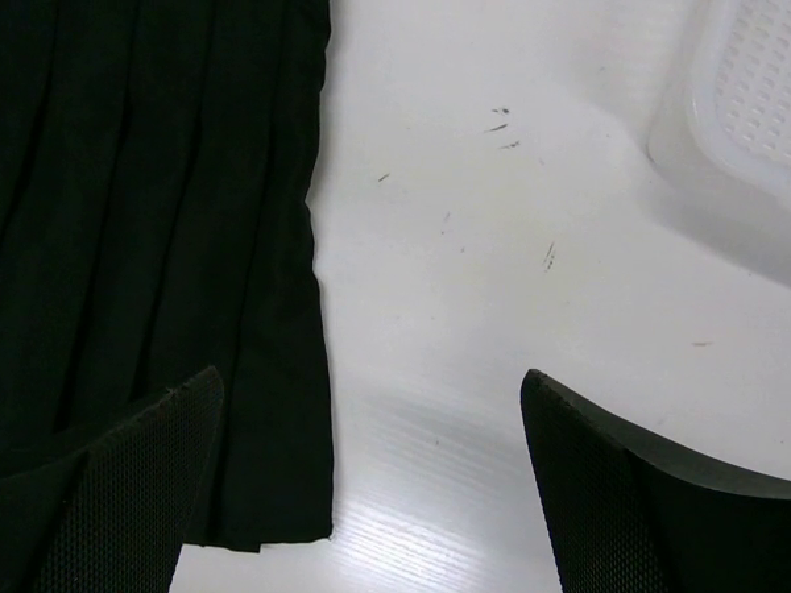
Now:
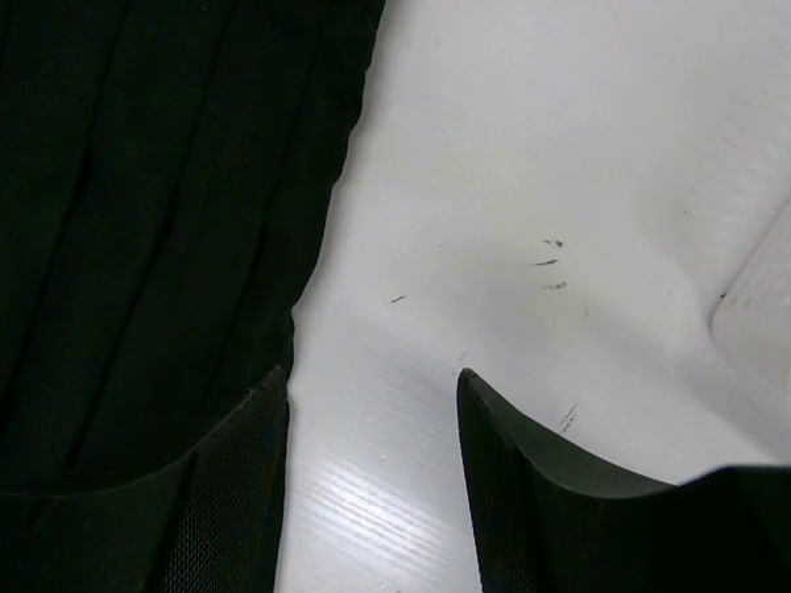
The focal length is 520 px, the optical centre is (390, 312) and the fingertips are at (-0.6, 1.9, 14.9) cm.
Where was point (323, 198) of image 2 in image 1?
[314, 96]
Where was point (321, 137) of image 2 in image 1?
[303, 51]
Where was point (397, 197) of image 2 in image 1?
[370, 95]
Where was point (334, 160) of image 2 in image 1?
[316, 65]
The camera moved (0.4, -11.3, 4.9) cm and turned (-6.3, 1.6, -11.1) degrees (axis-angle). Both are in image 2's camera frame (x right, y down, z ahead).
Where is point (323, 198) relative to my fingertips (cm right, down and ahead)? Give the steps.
In image 1: (314, 96)
Lens distortion: small
Corrected for the turn = (314, 96) rotated by (6.3, -1.6, 11.1) degrees = (346, 12)
Parallax in y = 12 - 198 = -186 px
Pixels from centre = 12 - 312 = -300 px
Depth = (focal length * move down - pixels from centre * move ahead) / parallax = (520 * (-11.3) - (-300) * 4.9) / (-186) = (-5876 - (-1470)) / (-186) = -4406 / (-186) = 23.7 cm
Right of the camera = (x - centre x) * depth / focal length = (323 - 390) * 23.7 / 520 = -3.1 cm
Down from the camera = (y - centre y) * depth / focal length = (198 - 312) * 23.7 / 520 = -5.2 cm
Offset = (right, down, depth) - fingertips = (-3.1, -5.2, 23.7) - (-0.6, 1.9, 14.9) = (-2.5, -7.1, 8.8) cm
Between the fingers? no
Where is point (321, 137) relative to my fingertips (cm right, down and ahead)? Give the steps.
In image 1: (303, 51)
Lens distortion: small
Corrected for the turn = (303, 51) rotated by (6.3, -1.6, 11.1) degrees = (343, -41)
Parallax in y = -41 - 137 = -178 px
Pixels from centre = -41 - 312 = -353 px
Depth = (focal length * move down - pixels from centre * move ahead) / parallax = (520 * (-11.3) - (-353) * 4.9) / (-178) = (-5876 - (-1729.7)) / (-178) = -4146.3 / (-178) = 23.3 cm
Right of the camera = (x - centre x) * depth / focal length = (321 - 390) * 23.3 / 520 = -3.1 cm
Down from the camera = (y - centre y) * depth / focal length = (137 - 312) * 23.3 / 520 = -7.8 cm
Offset = (right, down, depth) - fingertips = (-3.1, -7.8, 23.3) - (-0.6, 1.9, 14.9) = (-2.5, -9.7, 8.4) cm
Between the fingers? no
